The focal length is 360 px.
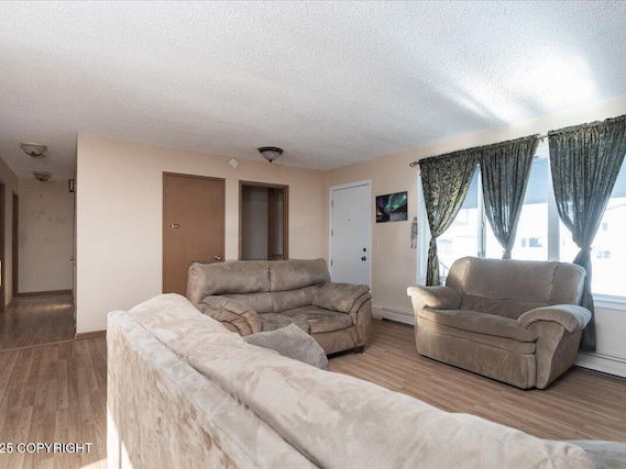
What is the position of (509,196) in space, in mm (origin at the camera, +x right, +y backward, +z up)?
(2181, -3914, 425)

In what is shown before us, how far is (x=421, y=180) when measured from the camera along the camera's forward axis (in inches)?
194

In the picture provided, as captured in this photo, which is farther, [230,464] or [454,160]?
[454,160]

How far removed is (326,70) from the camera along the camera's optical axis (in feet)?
9.18

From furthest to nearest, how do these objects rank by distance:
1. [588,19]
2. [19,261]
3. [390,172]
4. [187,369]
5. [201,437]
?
[19,261]
[390,172]
[588,19]
[187,369]
[201,437]

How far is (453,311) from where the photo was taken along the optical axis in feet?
11.6

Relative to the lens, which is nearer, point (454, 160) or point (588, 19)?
point (588, 19)

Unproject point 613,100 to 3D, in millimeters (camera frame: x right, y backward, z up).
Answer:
(2777, -3242, 1239)

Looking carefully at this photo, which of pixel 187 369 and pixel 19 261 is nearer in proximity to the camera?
pixel 187 369

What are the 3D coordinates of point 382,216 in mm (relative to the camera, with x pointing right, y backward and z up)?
(1079, -5540, 272)

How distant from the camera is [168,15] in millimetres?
2138

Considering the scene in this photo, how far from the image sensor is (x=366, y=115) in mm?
3799

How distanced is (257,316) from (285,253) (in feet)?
10.2

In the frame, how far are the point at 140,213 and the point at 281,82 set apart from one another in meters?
2.92

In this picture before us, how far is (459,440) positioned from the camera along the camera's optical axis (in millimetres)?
505

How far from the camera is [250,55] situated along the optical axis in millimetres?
2593

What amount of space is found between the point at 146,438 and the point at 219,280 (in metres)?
2.56

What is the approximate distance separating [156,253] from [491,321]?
4167 millimetres

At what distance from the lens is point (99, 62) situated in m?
2.68

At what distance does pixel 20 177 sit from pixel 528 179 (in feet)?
30.3

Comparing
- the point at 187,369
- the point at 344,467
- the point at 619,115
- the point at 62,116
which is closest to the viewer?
the point at 344,467

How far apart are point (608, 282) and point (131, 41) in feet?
14.7

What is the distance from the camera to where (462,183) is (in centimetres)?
439
